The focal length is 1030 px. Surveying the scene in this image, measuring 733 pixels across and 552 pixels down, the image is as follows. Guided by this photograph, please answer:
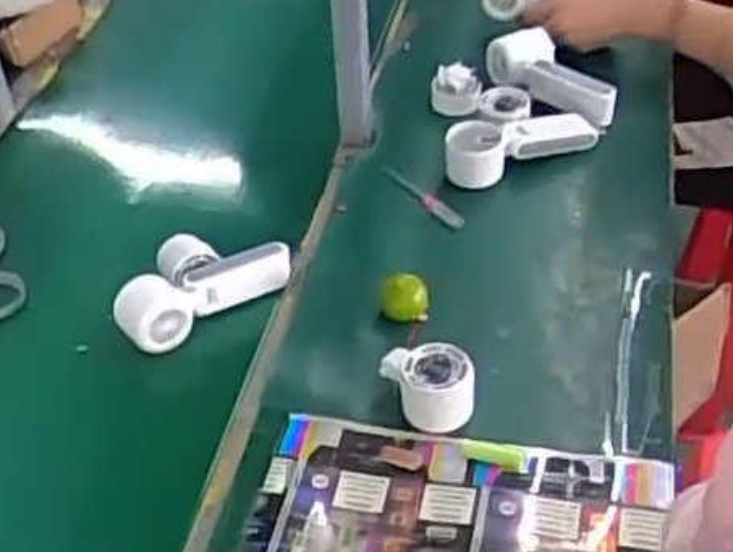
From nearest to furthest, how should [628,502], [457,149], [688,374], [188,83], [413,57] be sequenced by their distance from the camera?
1. [628,502]
2. [457,149]
3. [413,57]
4. [688,374]
5. [188,83]

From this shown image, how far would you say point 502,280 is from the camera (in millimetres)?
951

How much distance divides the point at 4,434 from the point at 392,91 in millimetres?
564

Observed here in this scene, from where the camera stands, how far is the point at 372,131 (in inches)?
44.46

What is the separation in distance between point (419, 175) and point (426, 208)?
0.046 m

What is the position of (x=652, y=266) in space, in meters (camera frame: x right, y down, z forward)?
(0.259, -0.008, 0.945)

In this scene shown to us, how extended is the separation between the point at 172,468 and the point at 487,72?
0.542 meters

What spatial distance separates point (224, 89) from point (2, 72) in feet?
1.569

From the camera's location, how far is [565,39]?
3.852 feet

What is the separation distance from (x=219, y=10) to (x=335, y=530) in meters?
1.002

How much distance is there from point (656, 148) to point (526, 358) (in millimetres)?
362

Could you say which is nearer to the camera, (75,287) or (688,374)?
(75,287)

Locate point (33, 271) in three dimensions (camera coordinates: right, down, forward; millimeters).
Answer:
(-337, -5, 1046)

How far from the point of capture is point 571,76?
1.121 meters

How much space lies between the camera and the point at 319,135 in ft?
5.524

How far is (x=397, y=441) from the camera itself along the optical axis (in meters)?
0.814

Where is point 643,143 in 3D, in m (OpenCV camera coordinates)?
(0.293, -0.139, 1.118)

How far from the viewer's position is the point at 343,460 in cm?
80.2

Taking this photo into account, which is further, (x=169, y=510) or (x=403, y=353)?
(x=169, y=510)

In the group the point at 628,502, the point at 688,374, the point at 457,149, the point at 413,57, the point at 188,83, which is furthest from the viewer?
the point at 188,83

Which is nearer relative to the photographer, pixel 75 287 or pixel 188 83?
pixel 75 287

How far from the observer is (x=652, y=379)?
2.774 feet

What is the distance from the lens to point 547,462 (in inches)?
31.25
